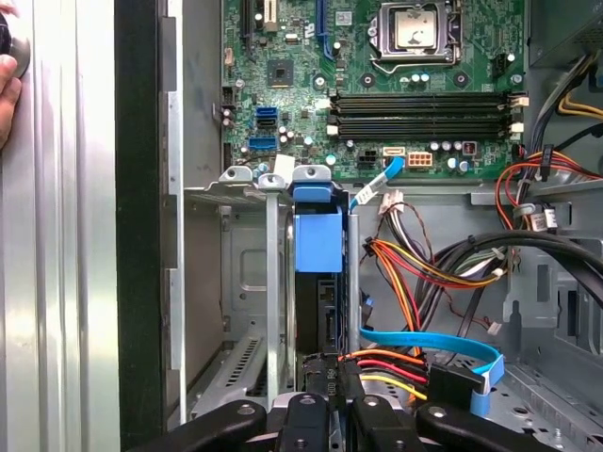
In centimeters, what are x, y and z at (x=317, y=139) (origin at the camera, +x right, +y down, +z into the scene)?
(1.3, -7.5, 31.0)

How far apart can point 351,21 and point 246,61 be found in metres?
0.094

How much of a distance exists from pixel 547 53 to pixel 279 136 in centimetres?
22.0

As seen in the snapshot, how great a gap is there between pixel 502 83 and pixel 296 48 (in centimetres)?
17.2

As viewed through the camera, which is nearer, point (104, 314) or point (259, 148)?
point (259, 148)

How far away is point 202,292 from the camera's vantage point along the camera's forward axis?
266mm

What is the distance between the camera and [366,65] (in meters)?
0.307

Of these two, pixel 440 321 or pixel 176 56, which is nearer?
pixel 176 56

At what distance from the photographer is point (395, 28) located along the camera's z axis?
11.84 inches

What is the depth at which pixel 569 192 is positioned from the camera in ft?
0.801

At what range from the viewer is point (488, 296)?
1.034ft

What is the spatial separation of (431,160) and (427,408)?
9.02 inches

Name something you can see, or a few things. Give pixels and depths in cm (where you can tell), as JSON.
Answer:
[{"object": "flat blue cable", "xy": [443, 343]}, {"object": "disk", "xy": [318, 241], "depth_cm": 17.0}]

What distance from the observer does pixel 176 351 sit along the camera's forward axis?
0.164 m

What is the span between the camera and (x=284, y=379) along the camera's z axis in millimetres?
179

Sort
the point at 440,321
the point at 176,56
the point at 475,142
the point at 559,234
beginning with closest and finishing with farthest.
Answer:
the point at 176,56, the point at 559,234, the point at 475,142, the point at 440,321

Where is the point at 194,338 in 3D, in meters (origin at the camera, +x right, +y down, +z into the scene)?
(-0.069, 0.069, 0.239)

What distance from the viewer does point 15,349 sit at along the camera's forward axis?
0.345m
